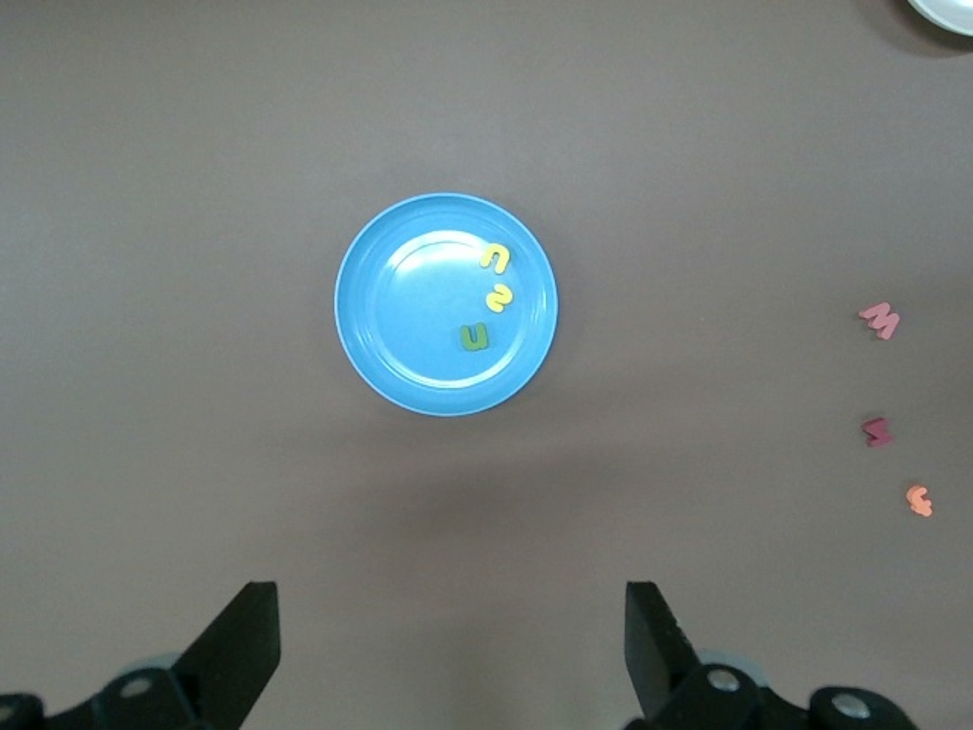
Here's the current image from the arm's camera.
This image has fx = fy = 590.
| the blue plate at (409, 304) along-axis distance ahead of gripper | 15.2 in |
| fingers-to-blue plate vertical offset, tool frame | 3.5 in up |
| sideways alignment to the blue plate | 2.6 in left |
